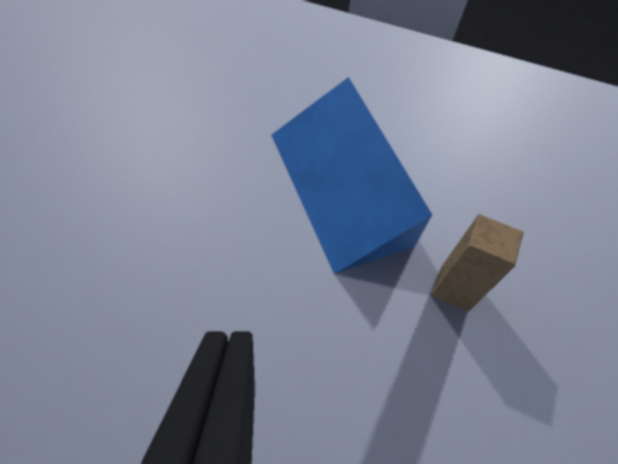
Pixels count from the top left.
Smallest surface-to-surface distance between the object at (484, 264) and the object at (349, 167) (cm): 1.9 cm
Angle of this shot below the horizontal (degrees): 59°
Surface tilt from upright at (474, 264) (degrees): 0°
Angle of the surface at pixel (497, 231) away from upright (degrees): 90°
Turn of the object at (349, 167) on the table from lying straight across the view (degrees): 69°
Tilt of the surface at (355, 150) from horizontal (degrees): 34°
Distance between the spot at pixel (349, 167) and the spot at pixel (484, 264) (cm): 9.8 cm
